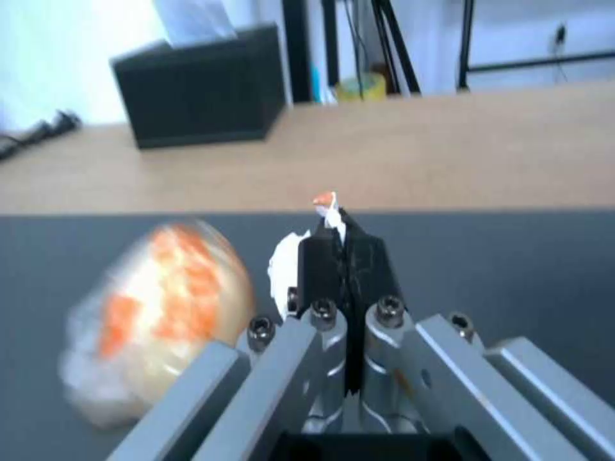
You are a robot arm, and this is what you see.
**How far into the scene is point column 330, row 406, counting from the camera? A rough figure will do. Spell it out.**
Nine centimetres

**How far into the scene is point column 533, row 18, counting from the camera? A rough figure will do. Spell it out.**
Two hundred twenty-four centimetres

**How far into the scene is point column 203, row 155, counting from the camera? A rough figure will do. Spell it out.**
Forty-one centimetres

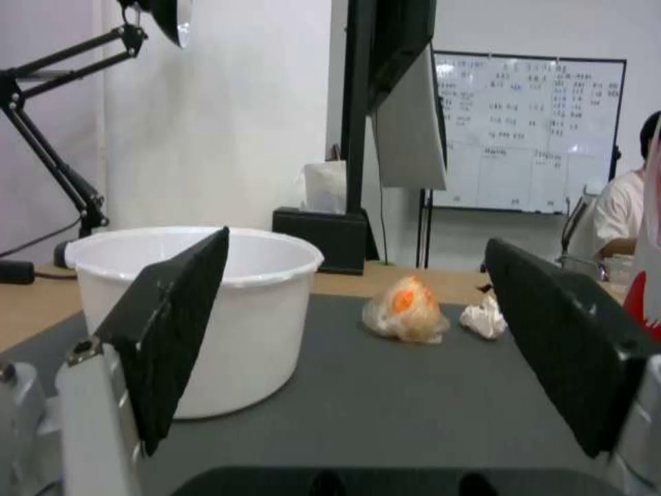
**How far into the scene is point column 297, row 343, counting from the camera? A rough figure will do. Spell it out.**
Thirty-one centimetres

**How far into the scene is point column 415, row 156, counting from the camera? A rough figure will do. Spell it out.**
One hundred ninety-one centimetres

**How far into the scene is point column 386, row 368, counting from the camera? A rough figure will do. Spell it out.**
Thirty-six centimetres

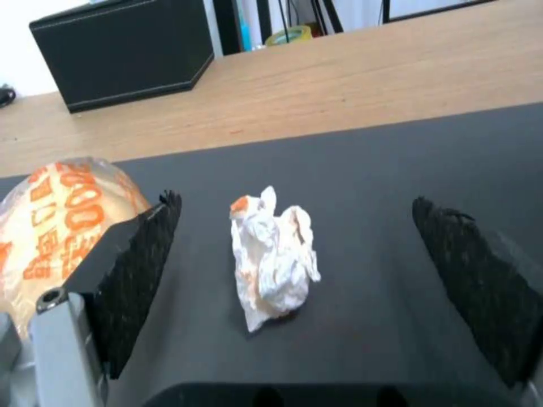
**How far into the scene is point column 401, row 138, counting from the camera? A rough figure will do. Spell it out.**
Twenty-one centimetres

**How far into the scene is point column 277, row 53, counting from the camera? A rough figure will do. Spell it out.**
Forty-two centimetres

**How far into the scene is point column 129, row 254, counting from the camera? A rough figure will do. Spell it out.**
Nine centimetres

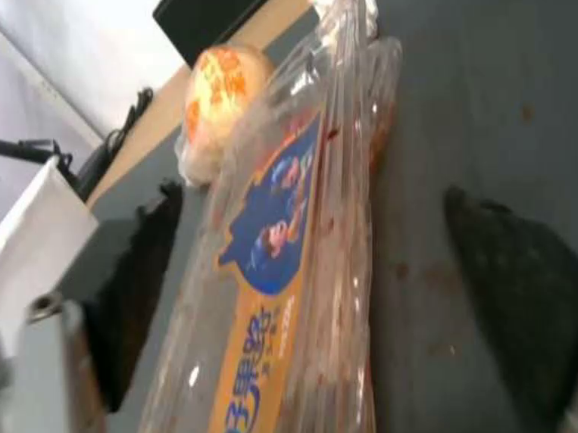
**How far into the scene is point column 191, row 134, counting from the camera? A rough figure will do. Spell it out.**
Twenty-nine centimetres

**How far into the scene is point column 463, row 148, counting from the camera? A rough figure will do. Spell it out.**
Fifteen centimetres

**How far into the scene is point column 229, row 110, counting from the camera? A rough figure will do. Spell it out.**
Twenty-seven centimetres

